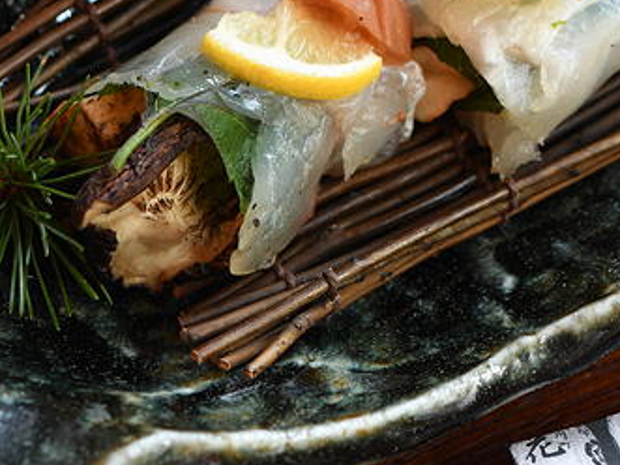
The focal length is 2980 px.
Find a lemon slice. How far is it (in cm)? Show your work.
Pixel: (291, 53)
Edges: (205, 36), (379, 70)
Apparent size = sqrt((379 - 205)**2 + (70 - 36)**2) = 177 px
Physical size ~ 3.2 cm
Depth = focal length * physical size / apparent size = 2980 * 3.2 / 177 = 53.9 cm
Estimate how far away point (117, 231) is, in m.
0.531
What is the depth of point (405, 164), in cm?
56.3
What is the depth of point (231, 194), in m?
0.542
